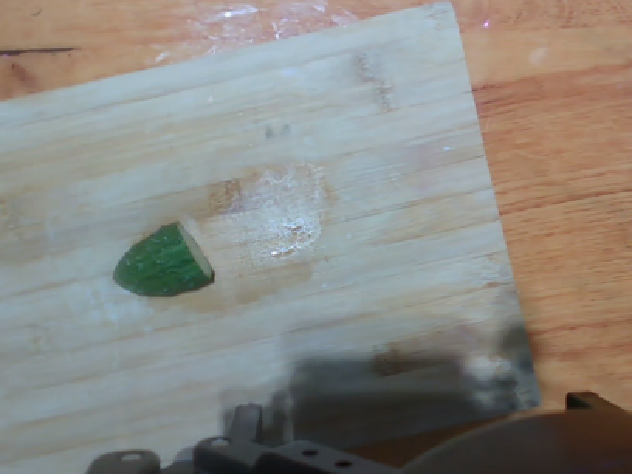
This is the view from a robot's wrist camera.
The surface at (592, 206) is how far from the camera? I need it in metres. 0.426 metres.
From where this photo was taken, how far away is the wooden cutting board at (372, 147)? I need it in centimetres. 41.0 centimetres.
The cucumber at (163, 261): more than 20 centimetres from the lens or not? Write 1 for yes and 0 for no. 1
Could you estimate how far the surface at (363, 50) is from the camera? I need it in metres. 0.409 metres.
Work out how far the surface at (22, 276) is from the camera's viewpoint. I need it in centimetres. 40.3 centimetres.
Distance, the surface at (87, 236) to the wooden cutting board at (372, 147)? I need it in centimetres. 17.4 centimetres.
